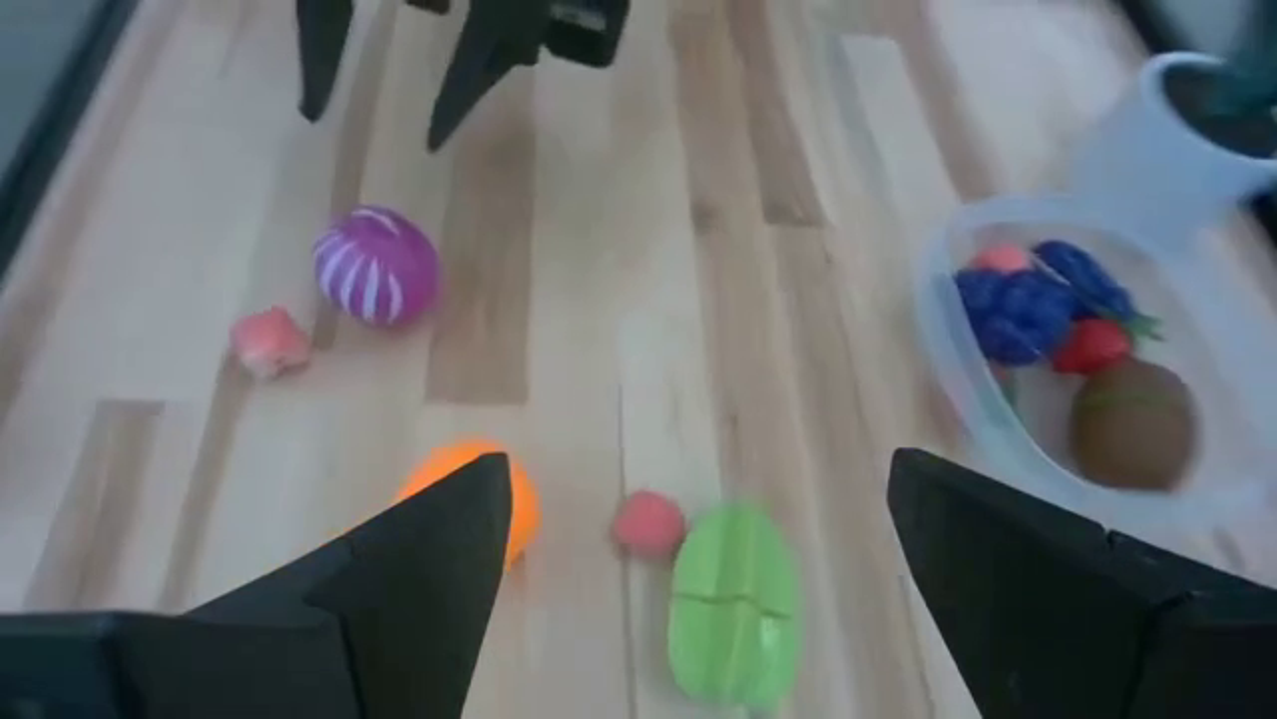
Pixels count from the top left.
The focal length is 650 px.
Q: Jaw opening for the ball @ (x=374, y=252)?
A) 35 mm
B) 50 mm
A: B
Q: Which one is closer up, the ball @ (x=374, y=252) or the strawberry @ (x=1098, y=346)?
A) the ball
B) the strawberry
A: A
Q: How far off is the plant pot @ (x=1172, y=162) from whoever took this picture?
A) 886 mm
B) 1385 mm
C) 363 mm
D) 567 mm
A: C
Q: What's the as-the-crow-flies distance from the plant pot @ (x=1172, y=162) to the strawberry @ (x=1098, y=346)?
A) 91 mm
B) 135 mm
A: B
